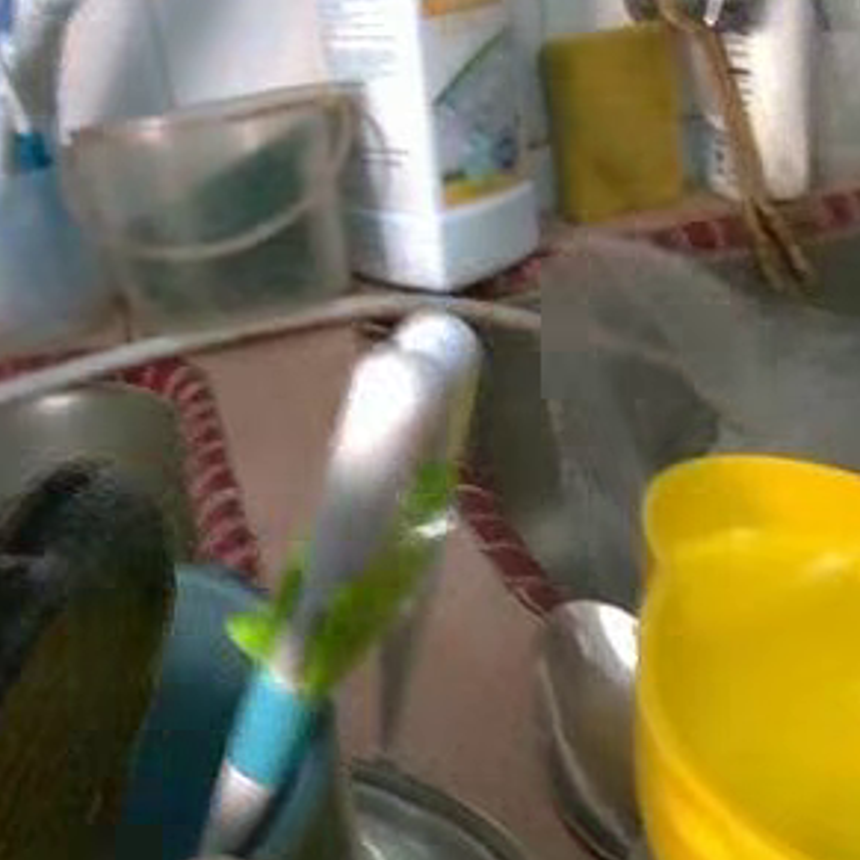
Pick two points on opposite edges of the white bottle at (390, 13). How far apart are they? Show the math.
Real size ~ 8.1 cm
Opposite edges: (320, 19), (506, 4)
Apparent size = sqrt((506 - 320)**2 + (19 - 4)**2) = 187 px
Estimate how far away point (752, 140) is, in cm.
59.3
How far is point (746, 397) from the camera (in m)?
0.559
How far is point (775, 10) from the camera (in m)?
0.565
